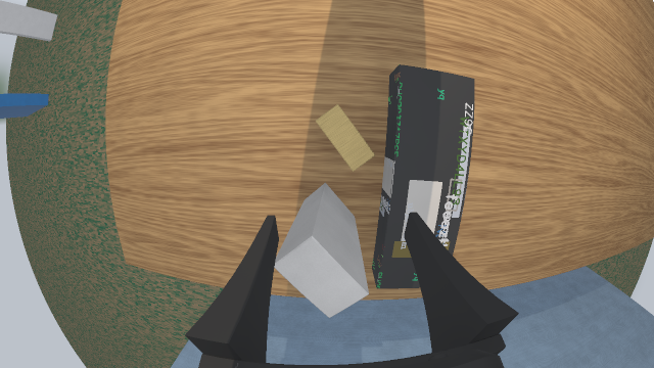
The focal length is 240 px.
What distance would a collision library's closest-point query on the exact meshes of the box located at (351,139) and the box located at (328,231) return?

Around 3.2 cm.

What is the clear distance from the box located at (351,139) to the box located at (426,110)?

Around 1.4 cm.

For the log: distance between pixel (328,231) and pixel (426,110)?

Around 14.0 cm.

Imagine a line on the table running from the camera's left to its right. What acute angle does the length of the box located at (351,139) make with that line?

Around 53°.

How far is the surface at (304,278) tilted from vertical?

Around 90°.

